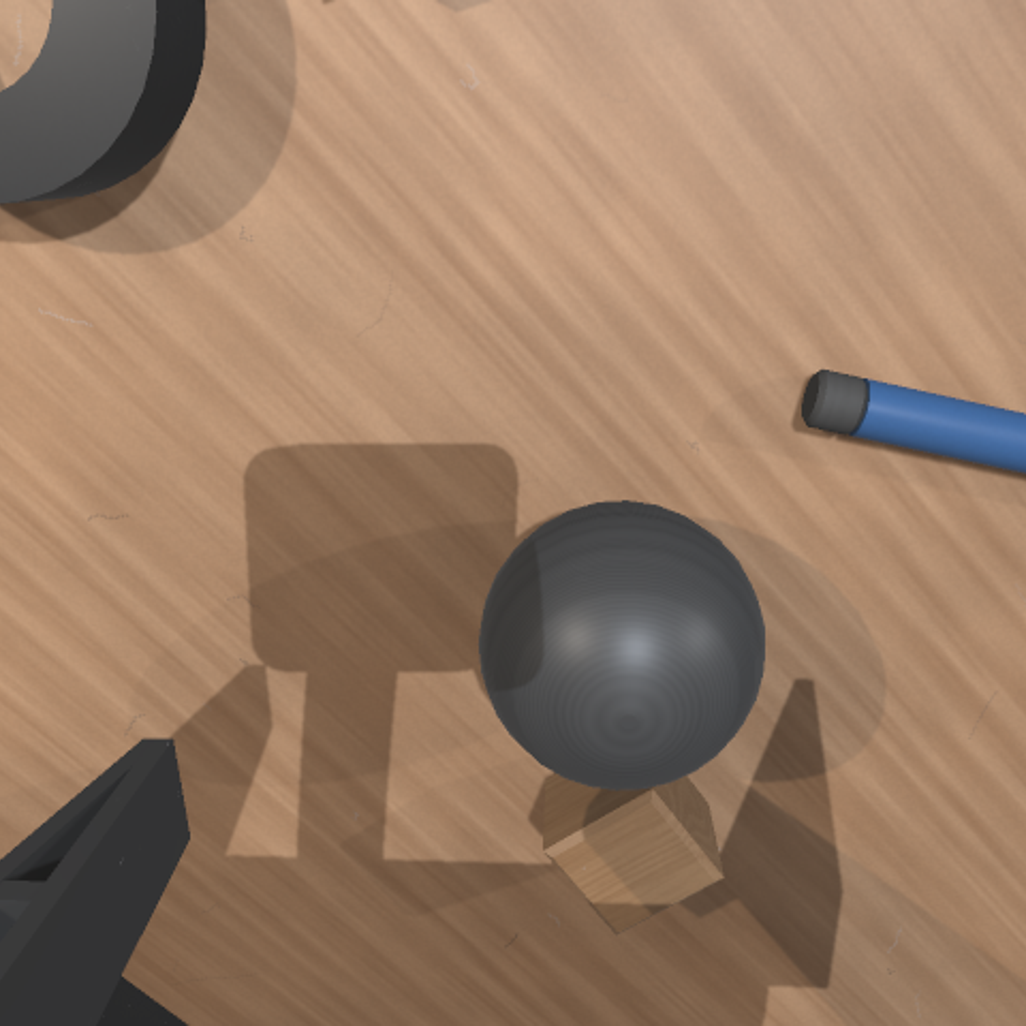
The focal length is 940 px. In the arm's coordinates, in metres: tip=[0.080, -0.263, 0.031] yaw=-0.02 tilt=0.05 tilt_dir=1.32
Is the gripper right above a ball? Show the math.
Ball: pixel (623, 646)
Going straight down, the gripper lands at: (608, 656)
Offset right in the picture ≈ 0.002 m
Offset up in the picture ≈ 0.001 m
Picture right, in the arm's axes = (cos(yaw), sin(yaw)) = (cos(-0.02), sin(-0.02)) = (1.000, -0.020)
Picture up, in the arm's axes = (-sin(yaw), cos(yaw)) = (0.020, 1.000)
Move = offset right × picture right + offset up × picture up = 0.002 × (1.000, -0.020) + 0.001 × (0.020, 1.000) = (0.002, 0.001) m
New position = tip + move = (0.080, -0.263) + (0.002, 0.001) = (0.082, -0.262) m
Distance to move = √(0.002² + 0.001²) = 0.002 m
Lined up (within 0.02 m)? 0.002 < 0.02, so yes
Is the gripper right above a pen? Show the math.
Pen: pixel (1016, 441)
Going straight down, the gripper lands at: (608, 656)
Offset right in the picture ≈ 0.070 m
Offset up in the picture ≈ 0.023 m
Picture right, in the arm's axes = (cos(yaw), sin(yaw)) = (cos(-0.02), sin(-0.02)) = (1.000, -0.020)
Picture up, in the arm's axes = (-sin(yaw), cos(yaw)) = (0.020, 1.000)
Move = offset right × picture right + offset up × picture up = 0.070 × (1.000, -0.020) + 0.023 × (0.020, 1.000) = (0.070, 0.022) m
New position = tip + move = (0.080, -0.263) + (0.070, 0.022) = (0.150, -0.241) m
Distance to move = √(0.070² + 0.022²) = 0.073 m
Lined up (within 0.02 m)? 0.073 ≥ 0.02, so no
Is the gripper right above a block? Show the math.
Block: pixel (631, 845)
Going straight down, the gripper lands at: (608, 656)
Offset right in the picture ≈ 0.007 m
Offset up in the picture ≈ -0.051 m
Picture right, in the arm's axes = (cos(yaw), sin(yaw)) = (cos(-0.02), sin(-0.02)) = (1.000, -0.020)
Picture up, in the arm's axes = (-sin(yaw), cos(yaw)) = (0.020, 1.000)
Move = offset right × picture right + offset up × picture up = 0.007 × (1.000, -0.020) + (-0.051) × (0.020, 1.000) = (0.006, -0.051) m
New position = tip + move = (0.080, -0.263) + (0.006, -0.051) = (0.086, -0.314) m
Distance to move = √(0.006² + (-0.051)²) = 0.051 m
Lined up (within 0.02 m)? 0.051 ≥ 0.02, so no
